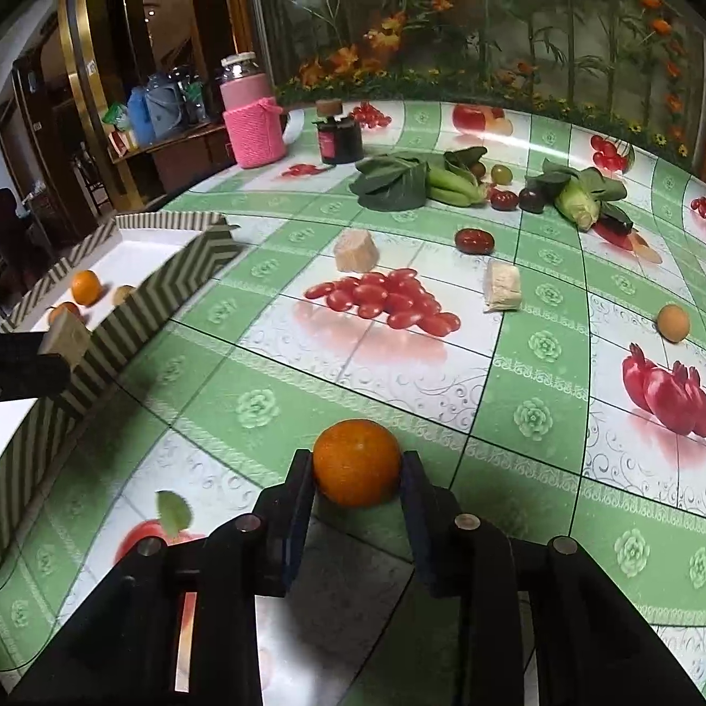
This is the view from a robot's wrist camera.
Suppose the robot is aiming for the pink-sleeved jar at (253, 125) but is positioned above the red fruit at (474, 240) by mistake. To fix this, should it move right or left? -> left
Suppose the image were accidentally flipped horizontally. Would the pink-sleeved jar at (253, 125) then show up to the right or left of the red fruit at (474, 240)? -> right
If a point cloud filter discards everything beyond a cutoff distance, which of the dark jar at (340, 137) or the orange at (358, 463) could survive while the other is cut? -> the orange
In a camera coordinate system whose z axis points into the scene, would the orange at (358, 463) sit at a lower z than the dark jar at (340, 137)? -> yes
